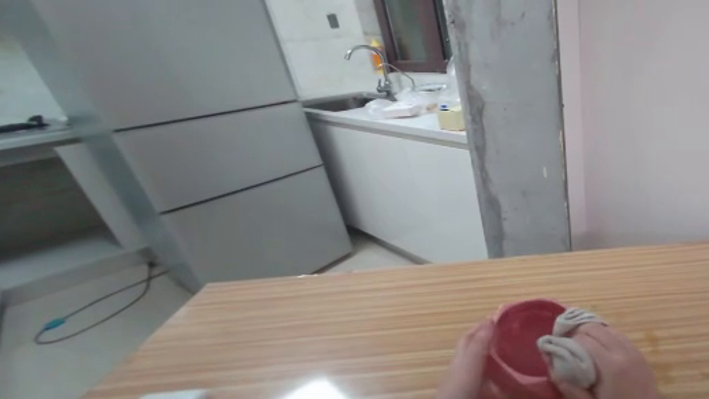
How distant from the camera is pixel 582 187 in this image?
0.78m

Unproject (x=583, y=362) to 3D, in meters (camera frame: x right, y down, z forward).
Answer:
(0.183, 0.180, 0.330)

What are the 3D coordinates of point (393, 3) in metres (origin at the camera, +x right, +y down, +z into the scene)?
(0.171, -1.306, 2.080)

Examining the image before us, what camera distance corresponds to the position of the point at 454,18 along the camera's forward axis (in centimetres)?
76.0

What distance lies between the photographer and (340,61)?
2.39 meters

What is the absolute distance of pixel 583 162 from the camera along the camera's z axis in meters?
0.74

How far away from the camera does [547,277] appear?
57.3cm

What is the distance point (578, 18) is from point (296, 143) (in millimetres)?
1233

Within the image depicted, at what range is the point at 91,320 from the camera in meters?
2.41

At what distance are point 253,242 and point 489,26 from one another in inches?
55.27

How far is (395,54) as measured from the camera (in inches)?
87.56

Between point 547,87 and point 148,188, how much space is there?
1406 millimetres

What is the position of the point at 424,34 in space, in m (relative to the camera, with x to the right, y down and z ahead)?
(0.324, -1.095, 2.044)

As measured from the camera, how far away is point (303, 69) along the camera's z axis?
267.4 cm

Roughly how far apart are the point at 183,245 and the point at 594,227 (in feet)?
4.88

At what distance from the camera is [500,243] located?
1.06 metres
